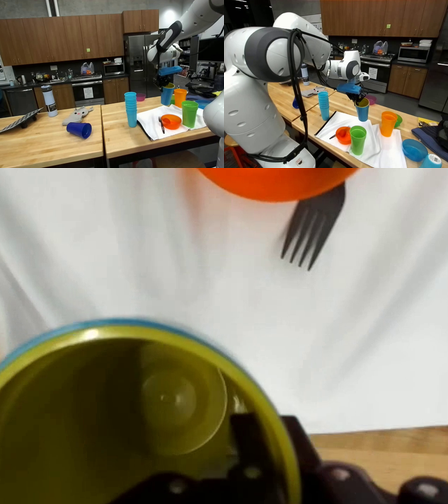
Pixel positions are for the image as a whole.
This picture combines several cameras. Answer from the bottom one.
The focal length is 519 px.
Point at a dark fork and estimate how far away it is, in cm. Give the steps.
Pixel: (315, 222)
Endpoints: (293, 211), (331, 230)
Span in pixels = √((331 - 293)² + (230 - 211)²) = 42 px
True span ≈ 2.6 cm
Depth = focal length × true span / span in pixels = 519 × 2.6 / 42 = 32.1 cm
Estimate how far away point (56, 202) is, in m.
0.322
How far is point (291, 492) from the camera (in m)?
0.131
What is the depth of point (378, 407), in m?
0.362
